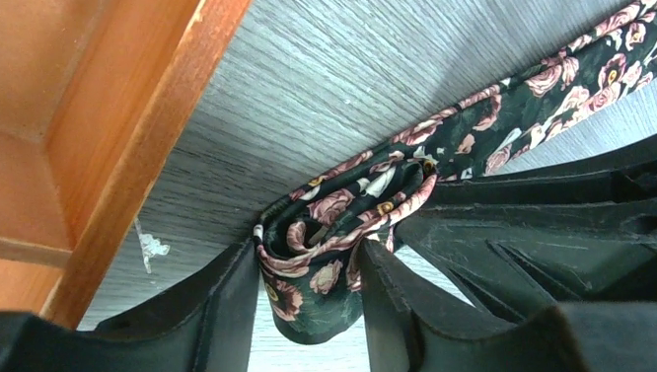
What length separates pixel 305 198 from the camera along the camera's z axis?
0.489 feet

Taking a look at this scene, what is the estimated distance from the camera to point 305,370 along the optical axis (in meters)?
0.21

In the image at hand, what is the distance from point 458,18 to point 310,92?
0.07 meters

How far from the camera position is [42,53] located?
0.09m

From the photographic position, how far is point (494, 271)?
0.16 meters

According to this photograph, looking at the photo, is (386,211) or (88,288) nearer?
(88,288)

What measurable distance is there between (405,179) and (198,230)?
0.256 feet

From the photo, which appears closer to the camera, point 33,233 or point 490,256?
point 33,233

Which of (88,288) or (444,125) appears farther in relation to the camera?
(444,125)

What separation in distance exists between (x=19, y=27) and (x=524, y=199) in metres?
0.16

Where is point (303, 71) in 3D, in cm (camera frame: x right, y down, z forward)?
(-0.8, -3.5, 13.1)

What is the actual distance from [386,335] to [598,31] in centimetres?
20.7

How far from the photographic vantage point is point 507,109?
187 millimetres

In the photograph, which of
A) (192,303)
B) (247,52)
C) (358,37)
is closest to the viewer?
(192,303)

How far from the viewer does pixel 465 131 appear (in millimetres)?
178

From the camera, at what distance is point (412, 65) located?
0.518 feet

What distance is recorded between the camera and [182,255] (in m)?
0.13

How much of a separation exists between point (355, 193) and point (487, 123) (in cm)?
7.0

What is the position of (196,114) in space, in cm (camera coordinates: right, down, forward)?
(-3.6, -2.0, 11.7)

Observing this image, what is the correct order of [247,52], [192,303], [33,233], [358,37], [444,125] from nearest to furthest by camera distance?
[33,233]
[192,303]
[247,52]
[358,37]
[444,125]

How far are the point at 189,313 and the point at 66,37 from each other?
0.06 metres

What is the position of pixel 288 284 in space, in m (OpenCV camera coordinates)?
(-0.013, 0.032, 0.137)

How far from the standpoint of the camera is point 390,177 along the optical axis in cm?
16.0
